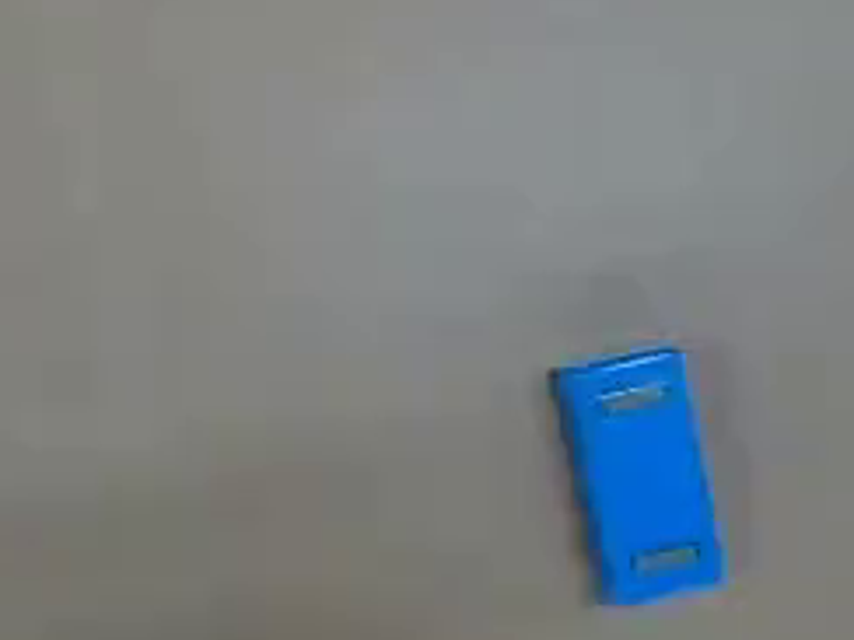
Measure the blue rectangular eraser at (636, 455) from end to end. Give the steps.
Real size ≈ 10.8 cm
Edges: (615, 360), (667, 595)
Apparent size = √((667 - 615)² + (595 - 360)²) = 241 px
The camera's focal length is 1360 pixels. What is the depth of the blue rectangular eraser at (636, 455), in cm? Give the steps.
Distance from the camera = focal length × real size / apparent size = 1360 × 10.8 / 241 = 60.9 cm
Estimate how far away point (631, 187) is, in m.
0.620
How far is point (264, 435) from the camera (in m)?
0.625
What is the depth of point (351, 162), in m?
0.619
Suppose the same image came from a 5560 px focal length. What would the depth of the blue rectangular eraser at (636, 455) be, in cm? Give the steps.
Distance from the camera = focal length × real size / apparent size = 5560 × 10.8 / 241 = 249.2 cm
